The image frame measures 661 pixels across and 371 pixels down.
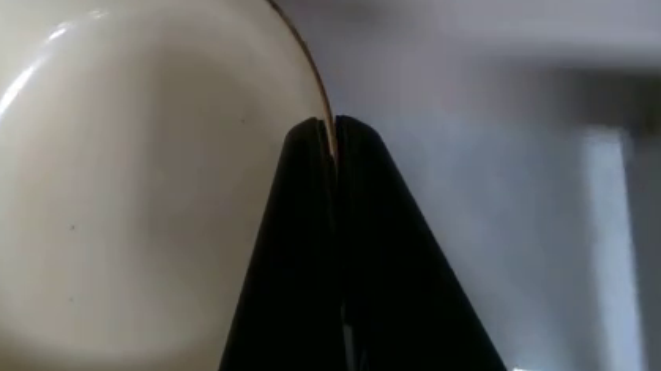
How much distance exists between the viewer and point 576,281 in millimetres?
594

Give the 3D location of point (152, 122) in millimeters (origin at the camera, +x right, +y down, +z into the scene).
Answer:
(-62, -22, 176)

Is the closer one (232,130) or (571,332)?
(232,130)

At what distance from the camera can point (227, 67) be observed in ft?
0.548

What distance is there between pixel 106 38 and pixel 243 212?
0.078m

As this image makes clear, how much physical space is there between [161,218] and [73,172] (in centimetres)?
3.7

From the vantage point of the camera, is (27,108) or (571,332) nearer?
(27,108)

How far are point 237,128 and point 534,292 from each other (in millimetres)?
526

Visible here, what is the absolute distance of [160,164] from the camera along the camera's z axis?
17.7 centimetres

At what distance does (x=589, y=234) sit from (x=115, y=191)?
0.541 m

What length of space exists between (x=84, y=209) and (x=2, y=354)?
5.3 centimetres

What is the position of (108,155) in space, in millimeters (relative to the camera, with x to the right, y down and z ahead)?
(-79, -11, 179)

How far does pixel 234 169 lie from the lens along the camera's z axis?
17.3cm

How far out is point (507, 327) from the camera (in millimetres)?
619

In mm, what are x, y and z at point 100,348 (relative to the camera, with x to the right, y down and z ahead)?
(-77, 54, 173)

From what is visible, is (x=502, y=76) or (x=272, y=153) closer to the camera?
(x=272, y=153)

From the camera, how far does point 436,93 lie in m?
0.509

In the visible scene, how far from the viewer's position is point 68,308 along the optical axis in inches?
6.90

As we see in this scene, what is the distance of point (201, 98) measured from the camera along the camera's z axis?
0.172 metres

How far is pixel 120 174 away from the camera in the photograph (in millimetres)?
179

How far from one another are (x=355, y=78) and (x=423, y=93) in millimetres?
69
